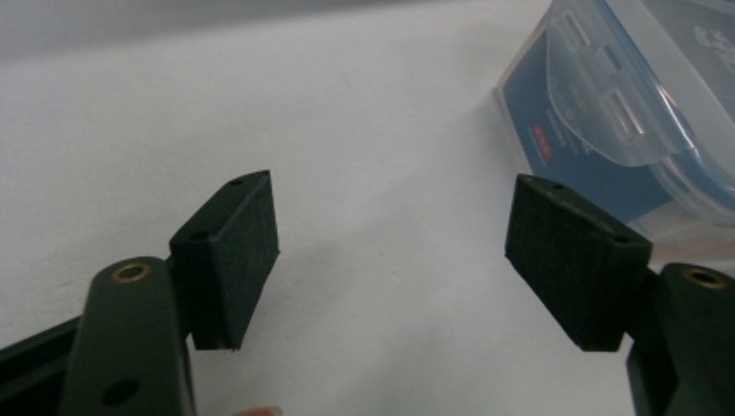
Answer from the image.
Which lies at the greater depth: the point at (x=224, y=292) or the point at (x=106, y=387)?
the point at (x=224, y=292)
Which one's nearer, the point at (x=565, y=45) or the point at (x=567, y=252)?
the point at (x=567, y=252)
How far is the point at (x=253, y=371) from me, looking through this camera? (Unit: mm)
110 mm
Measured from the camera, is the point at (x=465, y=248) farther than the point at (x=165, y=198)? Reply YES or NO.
YES
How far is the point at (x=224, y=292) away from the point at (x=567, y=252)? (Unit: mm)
74 mm
